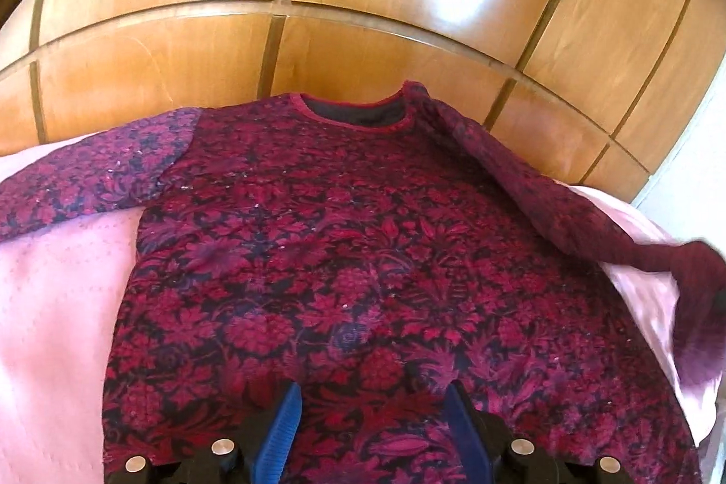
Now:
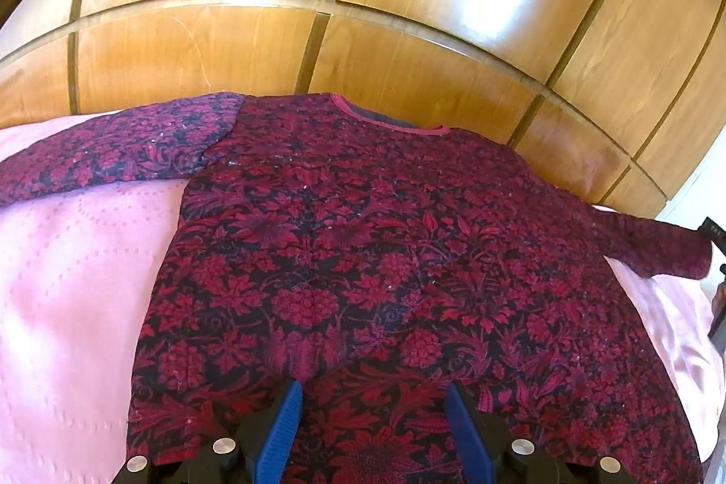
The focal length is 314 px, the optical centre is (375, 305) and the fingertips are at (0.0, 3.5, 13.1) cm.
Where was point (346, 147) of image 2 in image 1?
[304, 155]
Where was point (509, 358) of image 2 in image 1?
[479, 368]
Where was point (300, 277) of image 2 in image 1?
[253, 303]
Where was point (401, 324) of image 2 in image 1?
[360, 343]
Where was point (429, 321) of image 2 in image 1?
[389, 338]
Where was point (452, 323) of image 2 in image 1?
[414, 338]
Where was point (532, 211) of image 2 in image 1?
[504, 202]
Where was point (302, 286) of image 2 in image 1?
[255, 312]
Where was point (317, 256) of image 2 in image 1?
[270, 279]
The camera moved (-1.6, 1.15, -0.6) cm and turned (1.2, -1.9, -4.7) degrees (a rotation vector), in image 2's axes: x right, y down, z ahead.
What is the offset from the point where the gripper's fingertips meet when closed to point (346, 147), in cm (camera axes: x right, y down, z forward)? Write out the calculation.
In image 1: (304, 155)
Lens distortion: too large to triangulate
Estimated depth ≈ 22.6 cm
Right of the camera ≈ -2.3 cm
Down from the camera ≈ -12.5 cm
From the fingertips = (right, down, depth) - fingertips = (-2.3, -12.5, 22.6) - (0.0, 3.5, 13.1) = (-2.3, -16.0, 9.5) cm
Between the fingers? no
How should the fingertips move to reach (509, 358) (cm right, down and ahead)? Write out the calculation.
In image 1: (479, 368)
Lens distortion: small
Corrected for the turn = (479, 368) rotated by (-1.2, 1.9, 4.7) degrees = (485, 385)
Disparity in y = 385 - 358 = 27 px
Pixels from centre = 385 - 305 = 80 px
Depth = (focal length · move down - pixels from centre · move ahead) / disparity = (314 · 1.15 - 80 · (-0.6)) / 27 = (361.1 - (-48)) / 27 = 409.1 / 27 = 15.2 cm
Right of the camera ≈ 6.9 cm
Down from the camera ≈ 2.7 cm
From the fingertips = (right, down, depth) - fingertips = (6.9, 2.7, 15.2) - (0.0, 3.5, 13.1) = (6.9, -0.8, 2.1) cm
Between the fingers? no
